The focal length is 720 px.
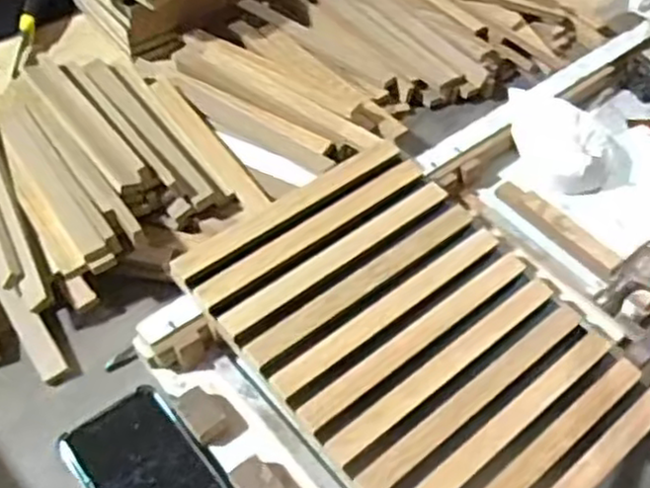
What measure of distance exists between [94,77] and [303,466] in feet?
1.514

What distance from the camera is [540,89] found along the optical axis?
73.5 cm

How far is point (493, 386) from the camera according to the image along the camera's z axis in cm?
53.9

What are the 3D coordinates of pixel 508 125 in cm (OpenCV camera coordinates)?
(18.8, -12.1, 72.6)

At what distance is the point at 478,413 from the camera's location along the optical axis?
0.526 metres

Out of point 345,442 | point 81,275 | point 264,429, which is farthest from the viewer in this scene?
point 81,275

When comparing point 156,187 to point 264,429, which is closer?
point 264,429

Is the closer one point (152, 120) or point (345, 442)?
point (345, 442)

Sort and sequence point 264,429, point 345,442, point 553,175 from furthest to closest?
1. point 553,175
2. point 264,429
3. point 345,442

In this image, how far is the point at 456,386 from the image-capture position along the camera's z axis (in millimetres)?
540

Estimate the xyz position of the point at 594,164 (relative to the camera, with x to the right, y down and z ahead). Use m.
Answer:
(0.263, -0.078, 0.684)

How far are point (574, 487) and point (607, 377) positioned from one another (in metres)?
0.094

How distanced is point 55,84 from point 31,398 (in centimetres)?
33.1

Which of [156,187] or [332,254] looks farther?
[156,187]

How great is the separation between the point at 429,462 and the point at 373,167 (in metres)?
0.267

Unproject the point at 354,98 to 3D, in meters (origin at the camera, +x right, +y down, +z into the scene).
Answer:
(0.031, -0.151, 0.756)

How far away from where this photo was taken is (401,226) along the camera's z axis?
24.49 inches

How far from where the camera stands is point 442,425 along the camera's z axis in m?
0.519

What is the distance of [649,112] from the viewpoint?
774mm

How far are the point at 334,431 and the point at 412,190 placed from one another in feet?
0.764

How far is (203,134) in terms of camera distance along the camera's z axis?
726mm

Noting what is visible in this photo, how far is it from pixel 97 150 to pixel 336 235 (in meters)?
0.239

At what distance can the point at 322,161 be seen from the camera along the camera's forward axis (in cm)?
70.1
